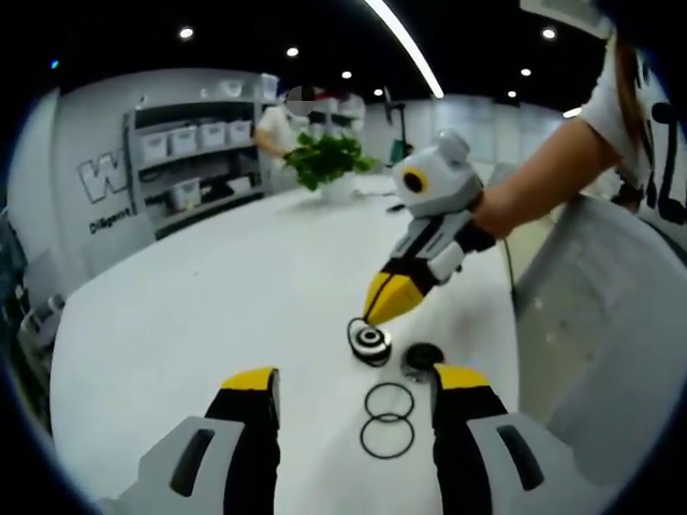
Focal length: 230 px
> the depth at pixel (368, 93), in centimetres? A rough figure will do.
Pixel (368, 93) is at a depth of 446 cm.
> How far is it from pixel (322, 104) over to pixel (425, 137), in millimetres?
The estimated distance from pixel (425, 137) to pixel (322, 104) is 2673 mm.
